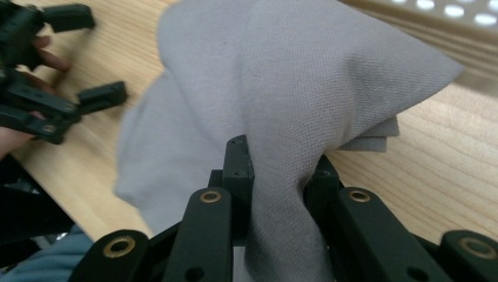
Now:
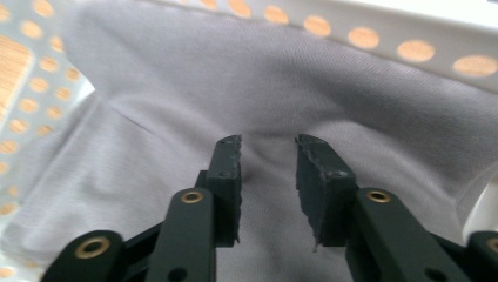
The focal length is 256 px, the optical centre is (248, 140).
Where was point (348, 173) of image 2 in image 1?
on the gripper
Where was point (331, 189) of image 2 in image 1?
on the gripper
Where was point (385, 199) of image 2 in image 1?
on the gripper
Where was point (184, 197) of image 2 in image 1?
on the gripper
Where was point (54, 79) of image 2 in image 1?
out of view
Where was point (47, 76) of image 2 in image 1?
out of view
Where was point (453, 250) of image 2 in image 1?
on the gripper
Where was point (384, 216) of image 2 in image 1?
on the gripper
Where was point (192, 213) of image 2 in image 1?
on the gripper
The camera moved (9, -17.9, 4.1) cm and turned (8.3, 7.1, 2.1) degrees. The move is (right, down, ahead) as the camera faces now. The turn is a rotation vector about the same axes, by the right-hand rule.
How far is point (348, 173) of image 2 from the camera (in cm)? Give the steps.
In image 1: it moves with the camera, so can't triangulate
Estimated depth ~ 7.2 cm
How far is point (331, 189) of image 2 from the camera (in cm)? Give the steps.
In image 1: it moves with the camera, so can't triangulate
Estimated depth ~ 7.2 cm
